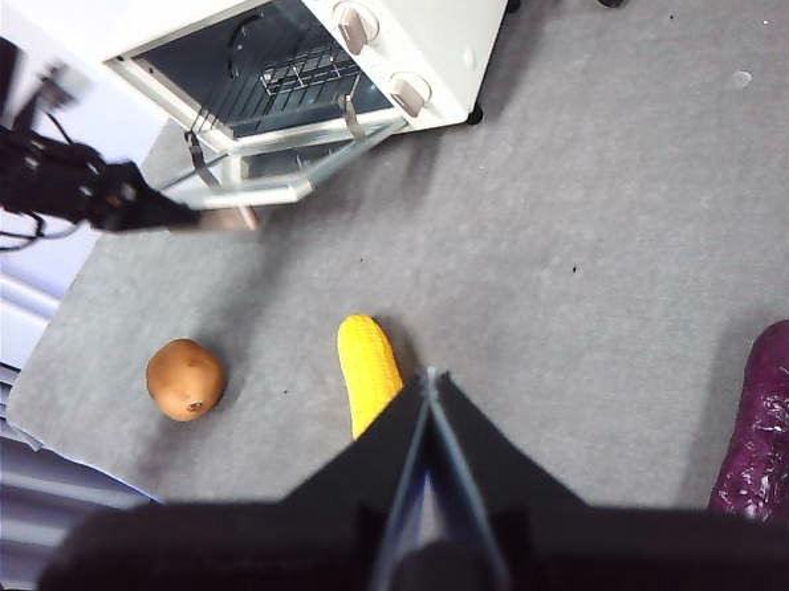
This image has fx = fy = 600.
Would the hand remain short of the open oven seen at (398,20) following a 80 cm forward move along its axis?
No.
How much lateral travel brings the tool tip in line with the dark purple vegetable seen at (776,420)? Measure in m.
0.163 m to the right.
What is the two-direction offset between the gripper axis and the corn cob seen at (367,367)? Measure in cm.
5.0 cm to the left, 15.8 cm down.
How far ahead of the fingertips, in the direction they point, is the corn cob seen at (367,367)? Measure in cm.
27.7 cm.
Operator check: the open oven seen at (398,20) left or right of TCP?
Left.
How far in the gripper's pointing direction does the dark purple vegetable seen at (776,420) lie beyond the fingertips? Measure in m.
0.125 m.
